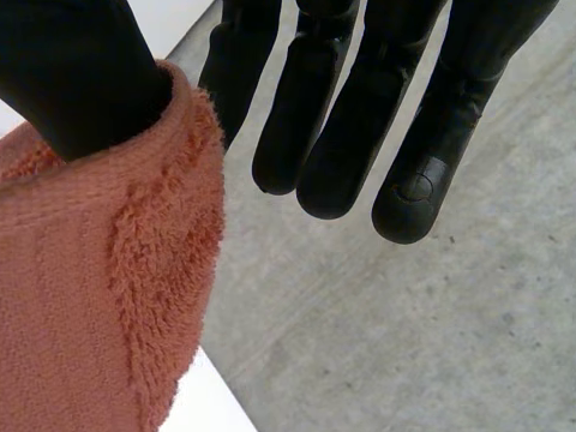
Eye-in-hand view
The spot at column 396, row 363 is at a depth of 69 centimeters.
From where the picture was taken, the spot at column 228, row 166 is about 87 centimeters away.
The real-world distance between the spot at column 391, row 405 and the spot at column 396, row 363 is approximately 6 centimeters.
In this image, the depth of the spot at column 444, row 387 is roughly 66 centimeters.
